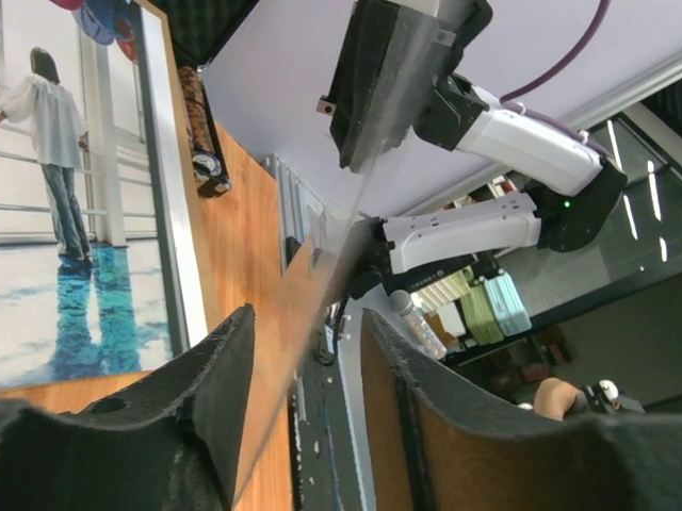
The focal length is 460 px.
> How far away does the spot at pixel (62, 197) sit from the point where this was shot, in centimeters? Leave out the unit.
33.6
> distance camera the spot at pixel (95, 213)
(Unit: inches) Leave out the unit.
14.2
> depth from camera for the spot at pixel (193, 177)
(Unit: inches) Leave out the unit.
19.4
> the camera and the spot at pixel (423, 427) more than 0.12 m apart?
no
